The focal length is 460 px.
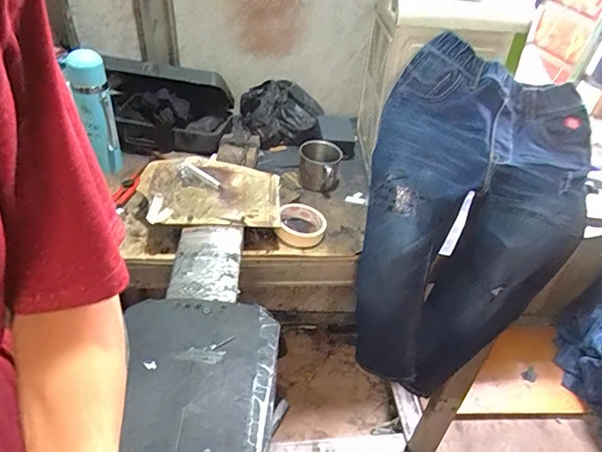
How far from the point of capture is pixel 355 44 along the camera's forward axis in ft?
3.71

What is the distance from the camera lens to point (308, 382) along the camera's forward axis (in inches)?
60.77

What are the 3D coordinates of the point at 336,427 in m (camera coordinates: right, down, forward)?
(0.110, 0.627, 1.444)

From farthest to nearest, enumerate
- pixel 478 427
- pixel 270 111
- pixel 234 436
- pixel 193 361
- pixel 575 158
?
pixel 478 427 → pixel 270 111 → pixel 575 158 → pixel 193 361 → pixel 234 436

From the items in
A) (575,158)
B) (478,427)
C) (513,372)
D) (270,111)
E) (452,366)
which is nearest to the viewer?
(575,158)

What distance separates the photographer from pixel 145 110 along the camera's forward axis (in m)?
0.96

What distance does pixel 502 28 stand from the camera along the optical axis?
746mm

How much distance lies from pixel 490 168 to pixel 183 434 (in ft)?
1.78

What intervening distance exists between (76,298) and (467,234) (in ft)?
1.97

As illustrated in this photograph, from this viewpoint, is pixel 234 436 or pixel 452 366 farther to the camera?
pixel 452 366

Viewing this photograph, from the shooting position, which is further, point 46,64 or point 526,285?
point 526,285

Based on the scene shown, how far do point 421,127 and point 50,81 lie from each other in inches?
21.98

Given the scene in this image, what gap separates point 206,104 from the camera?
3.176 feet

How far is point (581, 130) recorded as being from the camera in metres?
0.74

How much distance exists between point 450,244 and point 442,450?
2.886 ft

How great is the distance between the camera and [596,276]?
1.70m

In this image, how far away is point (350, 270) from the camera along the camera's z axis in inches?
32.97

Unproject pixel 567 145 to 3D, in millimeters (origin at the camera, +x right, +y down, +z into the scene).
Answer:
(431, -130, 748)

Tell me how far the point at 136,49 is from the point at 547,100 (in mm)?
945

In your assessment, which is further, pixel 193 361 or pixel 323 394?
pixel 323 394

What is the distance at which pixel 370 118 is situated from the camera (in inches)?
37.80

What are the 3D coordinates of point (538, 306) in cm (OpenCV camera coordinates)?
(92.7, 31.4, 180.2)

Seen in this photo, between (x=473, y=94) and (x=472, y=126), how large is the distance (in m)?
0.07
